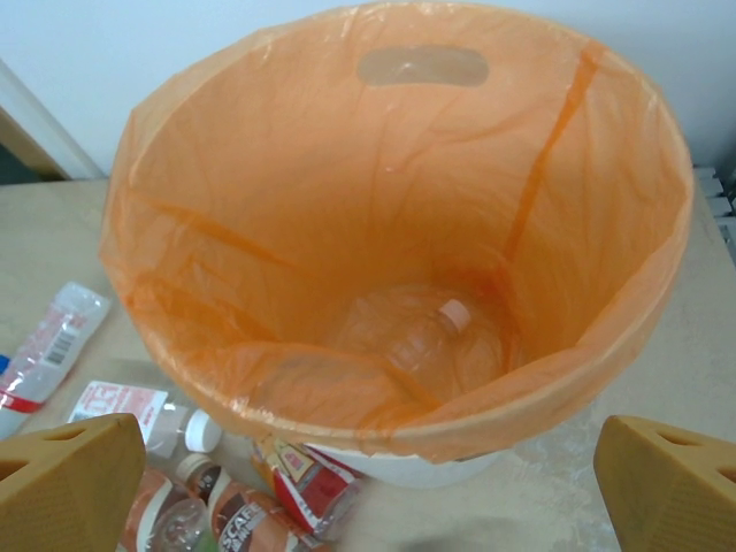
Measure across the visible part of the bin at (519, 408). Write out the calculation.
True span ≈ 25.3 cm
Opposite edges: (121, 142), (660, 311)
Span in the image = sqrt((660 - 121)^2 + (311 - 142)^2) = 565 px
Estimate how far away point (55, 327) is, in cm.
49.4
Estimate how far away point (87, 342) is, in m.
0.545
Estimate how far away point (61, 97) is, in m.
0.618
